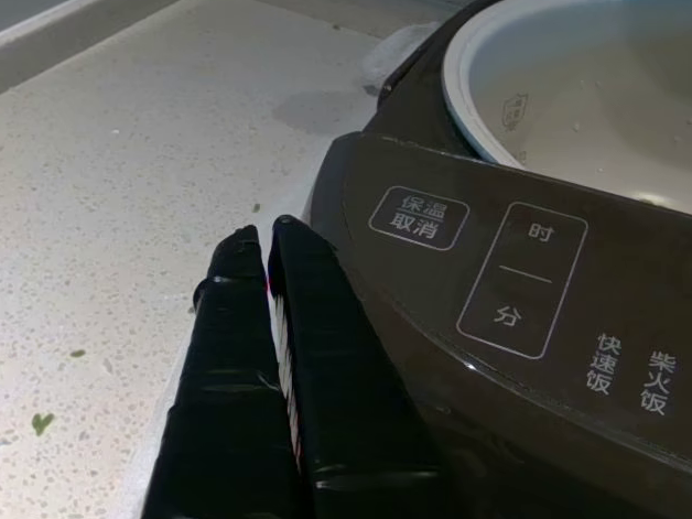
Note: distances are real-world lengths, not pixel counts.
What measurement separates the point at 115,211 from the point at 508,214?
0.339 metres

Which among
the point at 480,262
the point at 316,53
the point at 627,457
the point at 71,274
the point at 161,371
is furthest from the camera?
the point at 316,53

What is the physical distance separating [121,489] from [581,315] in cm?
23.7

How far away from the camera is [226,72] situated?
0.622 m

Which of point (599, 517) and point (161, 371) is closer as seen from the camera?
point (599, 517)

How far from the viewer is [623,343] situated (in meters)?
0.167

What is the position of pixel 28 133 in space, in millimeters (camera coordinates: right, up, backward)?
(-247, 98, -521)

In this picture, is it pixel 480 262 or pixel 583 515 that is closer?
pixel 583 515

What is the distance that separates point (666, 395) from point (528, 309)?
32 mm

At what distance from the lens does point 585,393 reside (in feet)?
0.515

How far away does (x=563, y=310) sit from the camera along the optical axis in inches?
6.75

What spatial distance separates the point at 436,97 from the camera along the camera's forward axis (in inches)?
11.62

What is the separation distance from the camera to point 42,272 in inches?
16.36

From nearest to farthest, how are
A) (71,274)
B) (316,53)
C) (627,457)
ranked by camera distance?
(627,457) < (71,274) < (316,53)

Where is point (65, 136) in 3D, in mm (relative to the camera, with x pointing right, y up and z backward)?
(-217, 96, -524)

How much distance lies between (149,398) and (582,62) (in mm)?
282

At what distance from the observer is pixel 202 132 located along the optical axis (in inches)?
21.64

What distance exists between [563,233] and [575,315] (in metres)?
0.026

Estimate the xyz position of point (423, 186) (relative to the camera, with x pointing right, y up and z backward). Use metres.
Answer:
(0.020, 0.019, -0.198)

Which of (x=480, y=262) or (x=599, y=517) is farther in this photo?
(x=480, y=262)

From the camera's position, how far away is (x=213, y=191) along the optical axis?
19.50 inches

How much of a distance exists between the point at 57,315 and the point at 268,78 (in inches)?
12.36

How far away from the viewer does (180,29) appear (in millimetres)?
675
